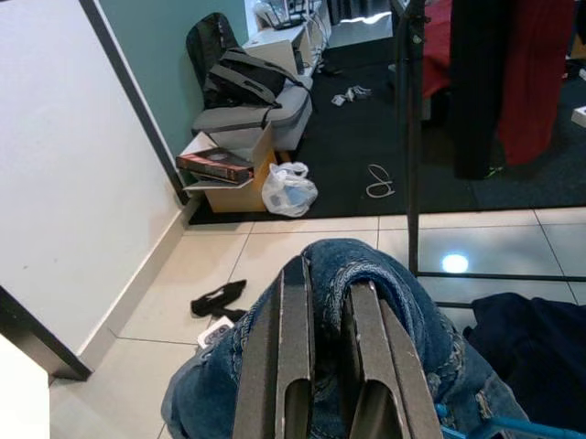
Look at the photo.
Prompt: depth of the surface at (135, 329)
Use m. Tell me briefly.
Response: The depth is 1.15m.

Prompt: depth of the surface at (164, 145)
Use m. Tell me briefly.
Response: The depth is 1.38m.

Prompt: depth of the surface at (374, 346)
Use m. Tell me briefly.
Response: The depth is 0.07m.

